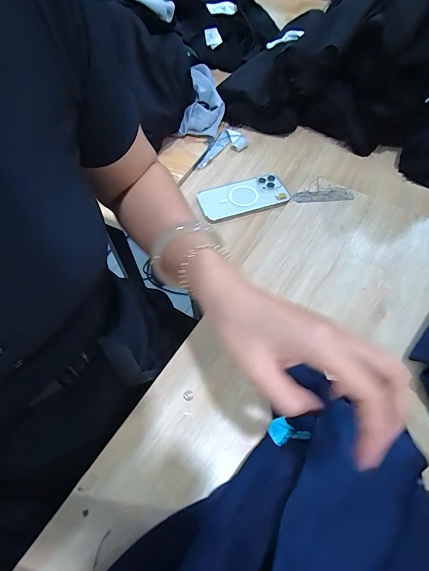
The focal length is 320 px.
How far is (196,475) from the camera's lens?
0.323 meters

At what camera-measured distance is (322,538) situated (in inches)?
9.34

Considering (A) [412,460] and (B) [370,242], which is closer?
(A) [412,460]

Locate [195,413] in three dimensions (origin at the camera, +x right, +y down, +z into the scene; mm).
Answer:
(-22, 145, 357)

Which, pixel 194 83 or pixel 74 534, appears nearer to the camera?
pixel 74 534

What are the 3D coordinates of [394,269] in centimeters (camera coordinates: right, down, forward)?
(25.7, -2.3, 45.1)

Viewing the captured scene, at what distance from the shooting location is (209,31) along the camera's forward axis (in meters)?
0.783

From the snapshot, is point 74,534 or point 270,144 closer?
point 74,534

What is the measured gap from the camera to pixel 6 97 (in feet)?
0.539

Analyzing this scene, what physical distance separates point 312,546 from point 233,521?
0.067 m

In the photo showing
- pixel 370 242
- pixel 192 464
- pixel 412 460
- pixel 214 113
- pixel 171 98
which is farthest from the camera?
pixel 214 113

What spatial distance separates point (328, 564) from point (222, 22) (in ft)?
3.454

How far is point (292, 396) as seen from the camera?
0.202 meters

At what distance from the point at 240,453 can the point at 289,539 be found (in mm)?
108

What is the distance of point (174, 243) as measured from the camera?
11.00 inches

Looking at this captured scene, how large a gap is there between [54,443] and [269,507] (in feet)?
0.706

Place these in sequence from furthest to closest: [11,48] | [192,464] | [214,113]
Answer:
[214,113] > [192,464] > [11,48]

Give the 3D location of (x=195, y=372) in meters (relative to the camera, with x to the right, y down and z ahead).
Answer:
(-0.023, 0.105, 0.381)

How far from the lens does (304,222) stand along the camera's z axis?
0.502 meters

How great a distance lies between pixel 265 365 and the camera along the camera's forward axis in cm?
20.5

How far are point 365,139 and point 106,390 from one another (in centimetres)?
64.2

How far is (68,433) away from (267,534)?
20.8 centimetres

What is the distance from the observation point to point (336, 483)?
0.263 metres
